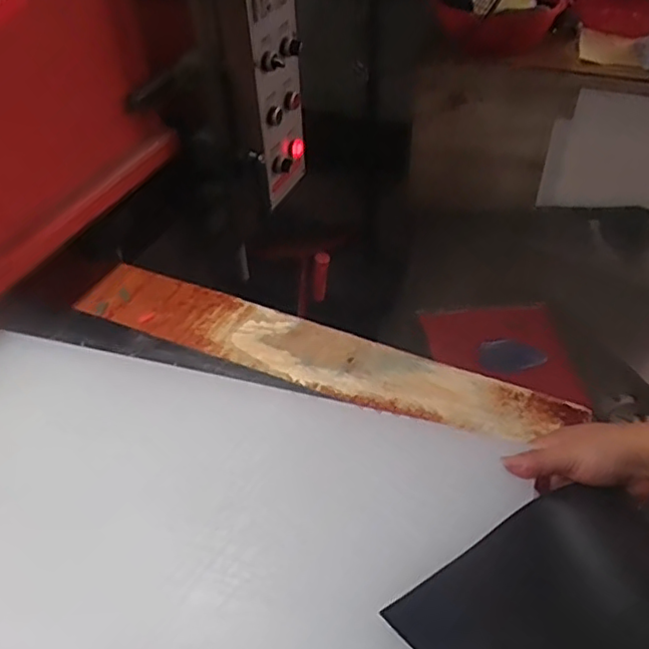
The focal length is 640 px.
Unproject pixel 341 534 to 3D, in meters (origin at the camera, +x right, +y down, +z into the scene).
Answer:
(0.013, 0.161, 0.490)

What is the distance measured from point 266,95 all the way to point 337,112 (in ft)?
3.438

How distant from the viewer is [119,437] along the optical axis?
60.7 centimetres

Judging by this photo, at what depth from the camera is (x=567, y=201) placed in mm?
2372

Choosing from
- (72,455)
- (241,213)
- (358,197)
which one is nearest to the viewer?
(72,455)

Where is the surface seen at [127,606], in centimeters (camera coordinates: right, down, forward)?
(-14.3, 20.5, 46.3)

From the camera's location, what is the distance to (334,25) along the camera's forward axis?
6.034 ft

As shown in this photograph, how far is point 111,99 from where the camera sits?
0.806m

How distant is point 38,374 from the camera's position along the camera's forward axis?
67.7 centimetres

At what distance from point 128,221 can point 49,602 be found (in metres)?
0.596

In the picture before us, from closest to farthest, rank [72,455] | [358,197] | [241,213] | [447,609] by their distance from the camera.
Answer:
[447,609] → [72,455] → [241,213] → [358,197]

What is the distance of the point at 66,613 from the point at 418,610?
28.1 centimetres

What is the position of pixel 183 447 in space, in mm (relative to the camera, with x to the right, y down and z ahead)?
(-126, 110, 567)

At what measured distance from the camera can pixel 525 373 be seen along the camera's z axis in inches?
53.48

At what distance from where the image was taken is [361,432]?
0.557 m

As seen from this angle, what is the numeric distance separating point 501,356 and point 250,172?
0.705 meters

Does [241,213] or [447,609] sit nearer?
[447,609]

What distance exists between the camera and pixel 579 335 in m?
1.488

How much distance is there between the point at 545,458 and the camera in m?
0.507

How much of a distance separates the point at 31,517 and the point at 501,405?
1.544ft

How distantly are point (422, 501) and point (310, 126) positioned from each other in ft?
5.940

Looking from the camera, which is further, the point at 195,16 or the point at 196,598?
the point at 195,16

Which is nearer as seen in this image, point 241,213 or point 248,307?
point 248,307
